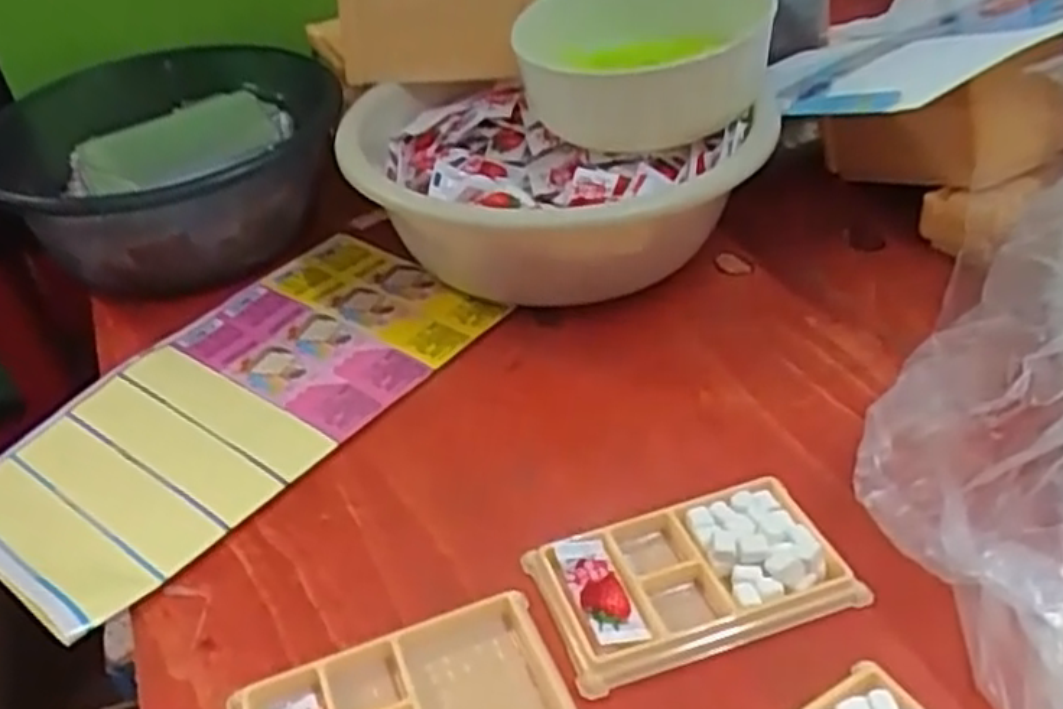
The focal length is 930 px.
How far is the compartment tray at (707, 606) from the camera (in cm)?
42.9
